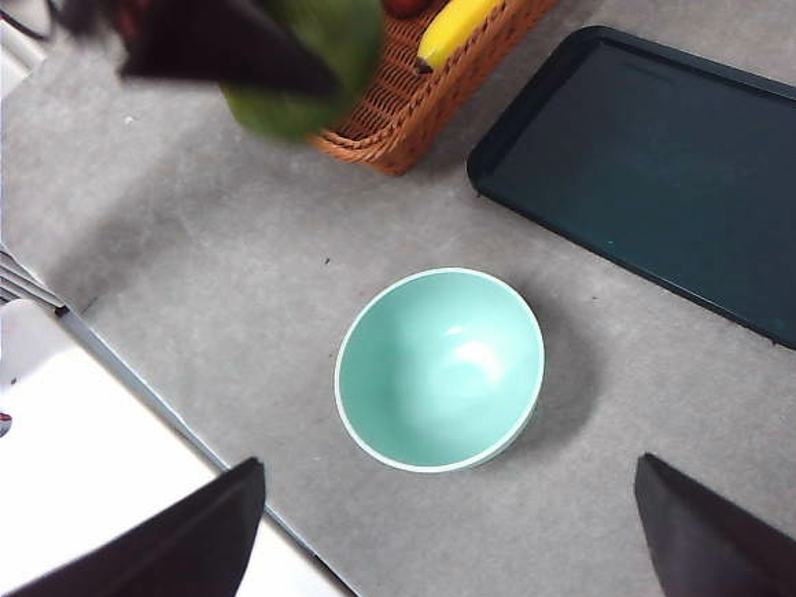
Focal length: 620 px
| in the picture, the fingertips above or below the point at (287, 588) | Above |
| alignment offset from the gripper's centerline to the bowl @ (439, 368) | Left by 0.7 cm / down by 9.5 cm |
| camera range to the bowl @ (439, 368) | 39.4 cm |
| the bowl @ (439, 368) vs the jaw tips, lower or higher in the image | Higher |
